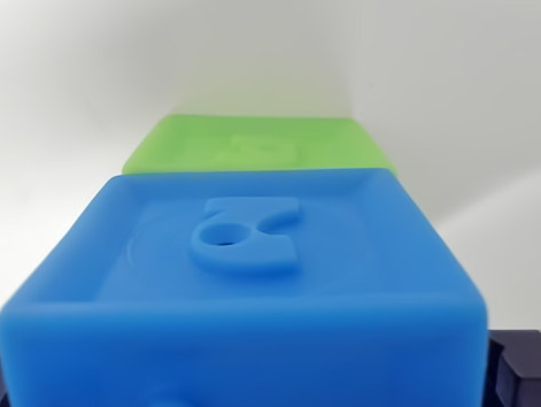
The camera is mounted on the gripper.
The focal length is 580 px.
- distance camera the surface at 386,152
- ~16.6 centimeters.
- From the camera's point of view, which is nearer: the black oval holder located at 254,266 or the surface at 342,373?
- Not visible.
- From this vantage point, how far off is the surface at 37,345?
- ~6.5 centimeters.
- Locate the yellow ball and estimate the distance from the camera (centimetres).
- No yellow ball visible.
